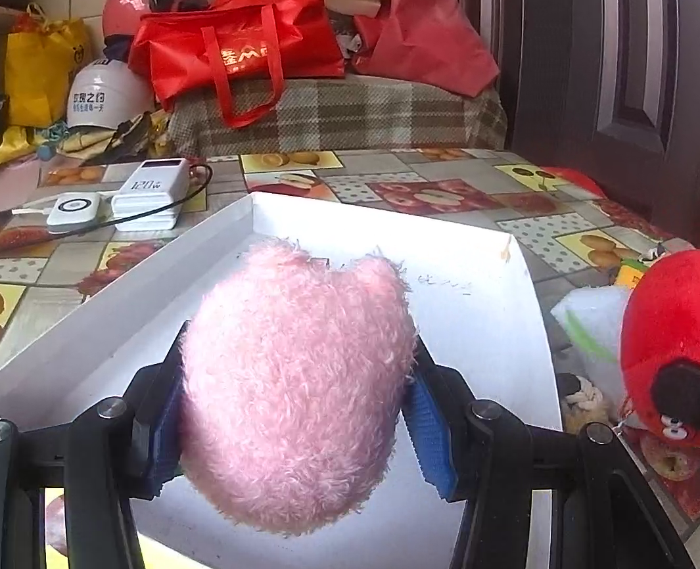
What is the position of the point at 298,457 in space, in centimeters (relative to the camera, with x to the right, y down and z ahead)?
(-1.0, 3.6, 7.8)

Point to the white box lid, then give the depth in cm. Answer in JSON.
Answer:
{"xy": [472, 311], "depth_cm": 29.8}

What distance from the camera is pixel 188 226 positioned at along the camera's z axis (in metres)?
0.393

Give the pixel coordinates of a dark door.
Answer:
[662,2]

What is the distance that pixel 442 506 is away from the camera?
161 mm

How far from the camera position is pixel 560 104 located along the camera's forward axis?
2.831ft

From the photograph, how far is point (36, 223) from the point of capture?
354 millimetres

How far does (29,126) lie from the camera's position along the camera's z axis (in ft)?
2.053

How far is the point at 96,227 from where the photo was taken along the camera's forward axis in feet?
1.186

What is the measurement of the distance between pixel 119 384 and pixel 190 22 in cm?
69.4

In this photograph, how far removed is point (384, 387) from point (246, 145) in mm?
733

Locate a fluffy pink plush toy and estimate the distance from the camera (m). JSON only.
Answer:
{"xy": [294, 384], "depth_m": 0.083}

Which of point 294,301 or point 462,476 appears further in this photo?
point 294,301

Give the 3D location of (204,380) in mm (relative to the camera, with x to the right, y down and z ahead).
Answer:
(-31, 22, 84)

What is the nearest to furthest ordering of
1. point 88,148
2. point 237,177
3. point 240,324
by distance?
point 240,324 < point 237,177 < point 88,148

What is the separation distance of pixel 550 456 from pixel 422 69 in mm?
829

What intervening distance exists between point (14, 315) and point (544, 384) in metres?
0.352

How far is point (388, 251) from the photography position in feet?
1.186

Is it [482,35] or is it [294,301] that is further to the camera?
[482,35]

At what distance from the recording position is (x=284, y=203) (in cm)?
36.9
